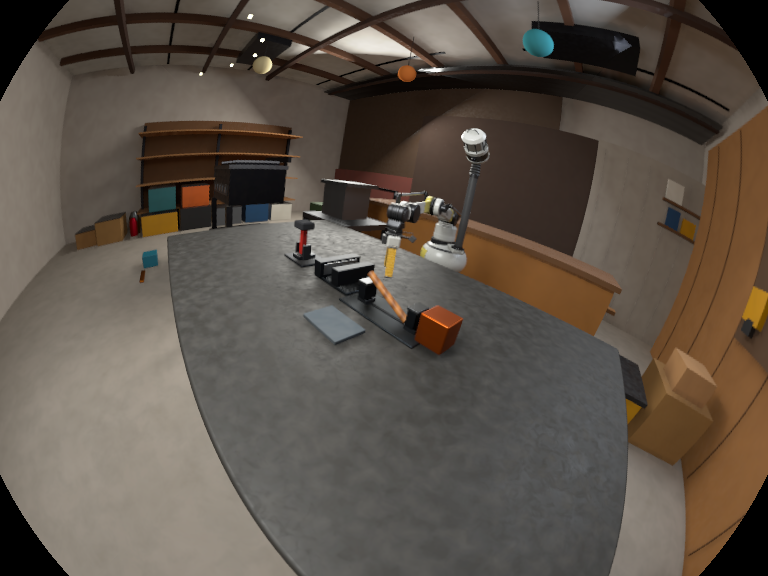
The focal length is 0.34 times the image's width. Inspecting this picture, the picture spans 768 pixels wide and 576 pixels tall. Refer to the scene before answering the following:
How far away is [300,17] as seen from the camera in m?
2.339

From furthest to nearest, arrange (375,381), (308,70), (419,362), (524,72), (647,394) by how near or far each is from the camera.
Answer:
(308,70), (524,72), (647,394), (419,362), (375,381)

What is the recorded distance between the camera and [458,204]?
5.246 meters

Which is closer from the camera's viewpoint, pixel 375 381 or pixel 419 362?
pixel 375 381

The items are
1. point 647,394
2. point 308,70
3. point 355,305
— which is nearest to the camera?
point 355,305

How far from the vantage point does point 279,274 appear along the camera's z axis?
1.086 m

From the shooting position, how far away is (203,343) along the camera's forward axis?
589 mm

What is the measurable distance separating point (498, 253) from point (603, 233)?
2873 millimetres

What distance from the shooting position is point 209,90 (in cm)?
396.5

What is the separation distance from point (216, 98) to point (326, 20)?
3.688 metres

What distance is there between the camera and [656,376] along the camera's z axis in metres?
1.214

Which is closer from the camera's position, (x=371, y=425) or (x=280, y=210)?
(x=371, y=425)

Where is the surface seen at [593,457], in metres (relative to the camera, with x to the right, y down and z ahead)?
(0.529, 0.428, 0.393)

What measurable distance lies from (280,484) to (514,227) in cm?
522.8

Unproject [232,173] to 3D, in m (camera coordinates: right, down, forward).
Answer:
(-1.762, -1.331, 2.428)

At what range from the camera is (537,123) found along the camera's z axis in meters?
3.611

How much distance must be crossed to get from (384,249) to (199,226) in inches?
198.60

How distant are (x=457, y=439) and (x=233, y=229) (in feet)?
6.267

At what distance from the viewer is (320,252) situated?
1.446m

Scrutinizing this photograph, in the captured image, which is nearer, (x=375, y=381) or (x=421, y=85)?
(x=375, y=381)

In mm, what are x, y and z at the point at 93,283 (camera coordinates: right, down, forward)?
(-3891, -60, 1840)

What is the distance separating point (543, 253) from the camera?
2047mm

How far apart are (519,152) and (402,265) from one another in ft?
14.408
